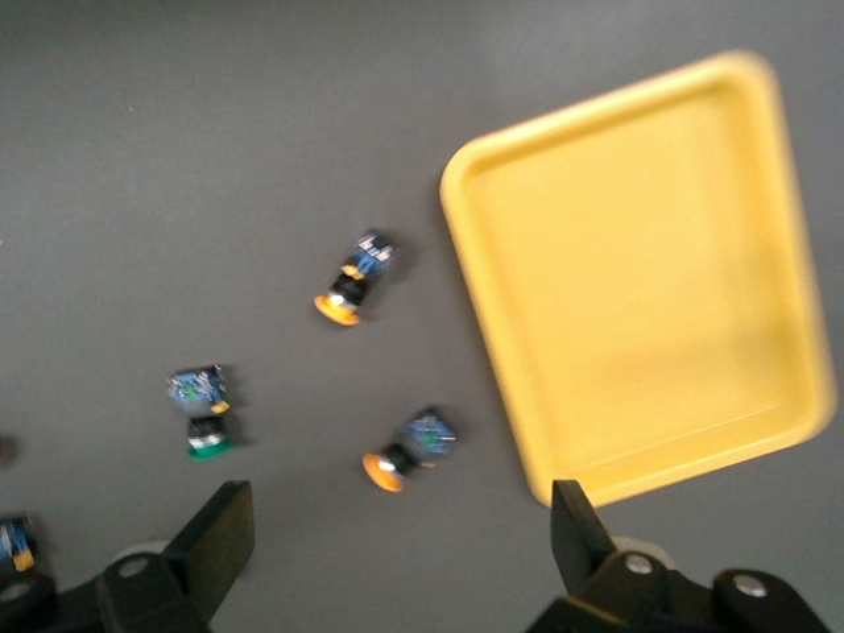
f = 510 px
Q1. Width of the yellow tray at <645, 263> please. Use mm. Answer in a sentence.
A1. The breadth of the yellow tray at <645, 263> is about 296 millimeters.

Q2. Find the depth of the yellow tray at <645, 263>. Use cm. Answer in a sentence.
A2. Relative to the camera, the yellow tray at <645, 263> sits at a depth of 44.2 centimeters.

